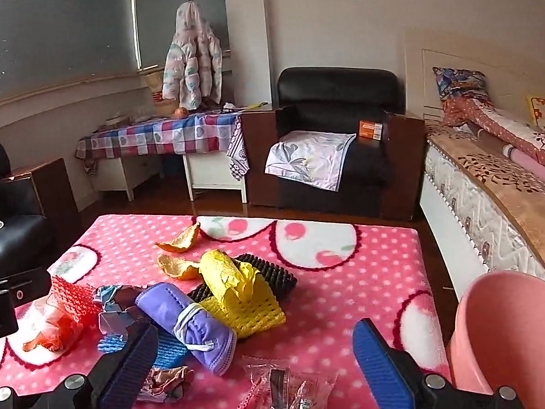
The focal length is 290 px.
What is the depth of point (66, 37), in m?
1.268
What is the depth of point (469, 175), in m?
0.667
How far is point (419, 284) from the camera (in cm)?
26.5
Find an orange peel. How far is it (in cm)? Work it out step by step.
Location: (185, 240)
Endpoints: (163, 250), (199, 233)
Size in the image = √((199 − 163)² + (250 − 233)²) = 40 px
Real size ≈ 5.3 cm
Depth = focal length × real size / size in the image = 290 × 5.3 / 40 = 38.4 cm
